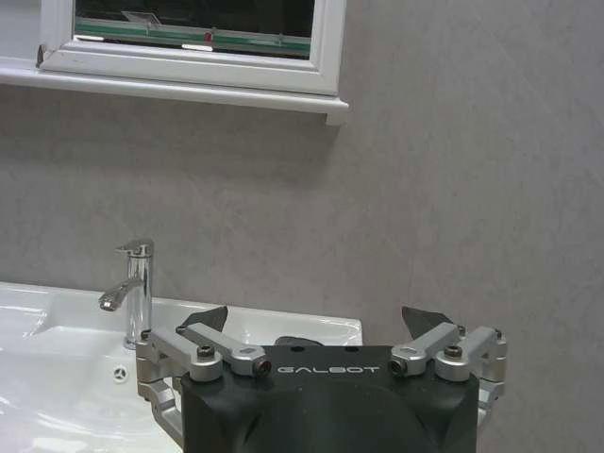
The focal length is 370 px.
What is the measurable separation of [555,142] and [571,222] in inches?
6.04

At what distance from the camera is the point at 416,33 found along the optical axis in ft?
2.191

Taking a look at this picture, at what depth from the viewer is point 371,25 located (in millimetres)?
670

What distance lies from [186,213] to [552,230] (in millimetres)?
697

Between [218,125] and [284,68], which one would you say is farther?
[218,125]

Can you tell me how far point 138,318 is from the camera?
2.128 feet

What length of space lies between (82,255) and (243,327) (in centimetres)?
35.5

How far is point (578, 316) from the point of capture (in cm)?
69.9

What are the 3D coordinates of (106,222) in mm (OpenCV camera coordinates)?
(-376, -14, 721)

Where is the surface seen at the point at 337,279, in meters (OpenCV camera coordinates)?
(0.077, 0.097, 0.714)

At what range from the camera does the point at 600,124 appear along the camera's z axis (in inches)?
26.27

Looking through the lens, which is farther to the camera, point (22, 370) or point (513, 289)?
point (513, 289)

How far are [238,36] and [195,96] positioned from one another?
13.3 centimetres

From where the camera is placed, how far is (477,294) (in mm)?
706

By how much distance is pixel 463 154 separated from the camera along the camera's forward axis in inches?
26.92

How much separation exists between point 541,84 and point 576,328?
0.467 meters

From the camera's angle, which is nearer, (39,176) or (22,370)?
(22,370)

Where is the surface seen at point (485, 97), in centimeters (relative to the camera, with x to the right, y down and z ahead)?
(34.6, -24.3, 67.3)

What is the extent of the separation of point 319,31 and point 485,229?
463mm

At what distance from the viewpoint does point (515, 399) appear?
72.0cm

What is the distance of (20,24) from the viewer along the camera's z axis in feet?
2.282
